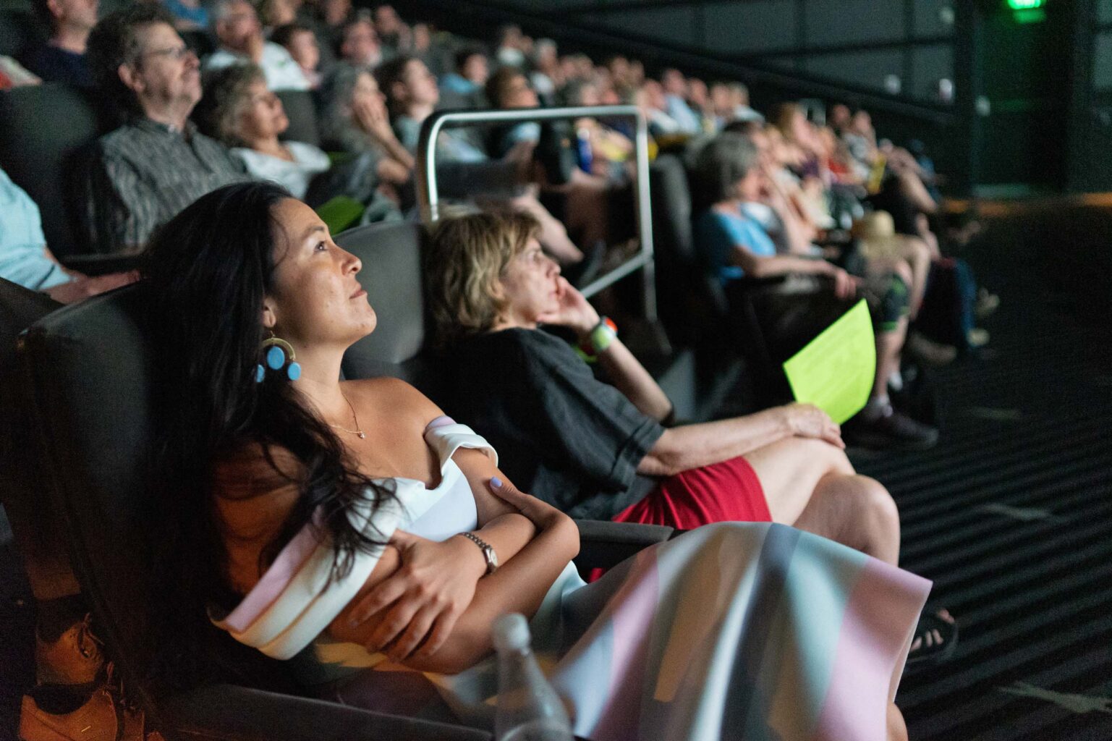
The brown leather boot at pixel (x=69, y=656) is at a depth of 193 centimetres.
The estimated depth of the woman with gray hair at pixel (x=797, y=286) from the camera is 412 centimetres.
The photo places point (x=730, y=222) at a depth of 404 centimetres.
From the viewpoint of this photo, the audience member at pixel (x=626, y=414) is 236 centimetres away.
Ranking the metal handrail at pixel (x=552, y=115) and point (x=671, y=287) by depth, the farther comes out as point (x=671, y=287).
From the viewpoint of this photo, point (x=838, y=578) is 178 centimetres away.
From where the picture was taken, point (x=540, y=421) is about 228 centimetres away.
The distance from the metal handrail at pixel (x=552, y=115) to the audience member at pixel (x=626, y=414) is 113 centimetres.
